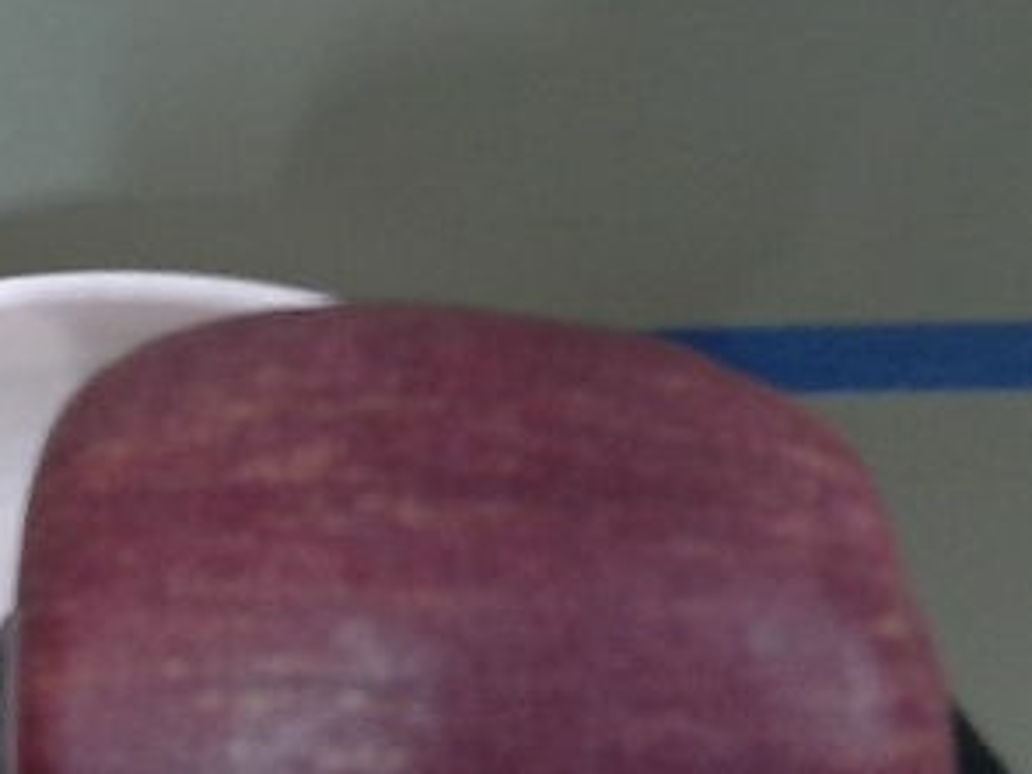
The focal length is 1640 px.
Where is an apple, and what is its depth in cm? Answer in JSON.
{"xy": [484, 744], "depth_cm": 10.8}
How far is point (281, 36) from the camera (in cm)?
21.7
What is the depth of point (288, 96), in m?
0.219
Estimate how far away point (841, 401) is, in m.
0.239
